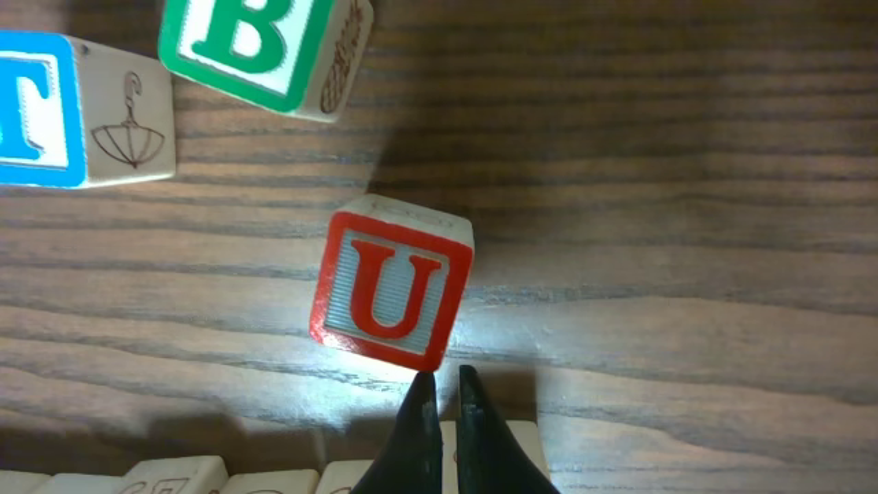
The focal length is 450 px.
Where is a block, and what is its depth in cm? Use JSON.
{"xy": [398, 255], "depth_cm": 9.1}
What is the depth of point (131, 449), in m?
0.143
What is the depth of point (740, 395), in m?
0.125
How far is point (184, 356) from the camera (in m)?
0.134
